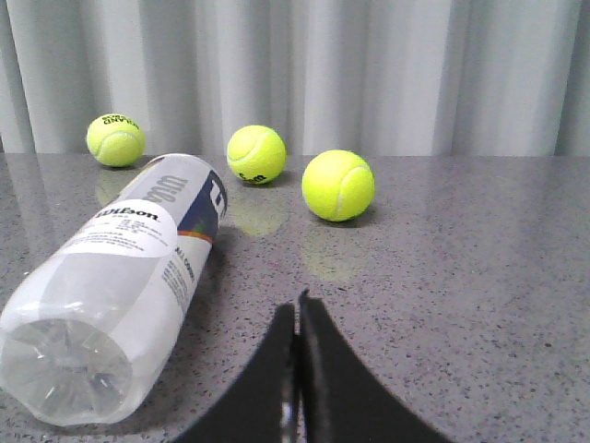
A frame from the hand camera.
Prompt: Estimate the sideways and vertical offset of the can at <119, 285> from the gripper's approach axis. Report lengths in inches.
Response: 3.2 inches to the left, 1.2 inches down.

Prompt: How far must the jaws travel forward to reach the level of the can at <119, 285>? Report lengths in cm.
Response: 7.9 centimeters.

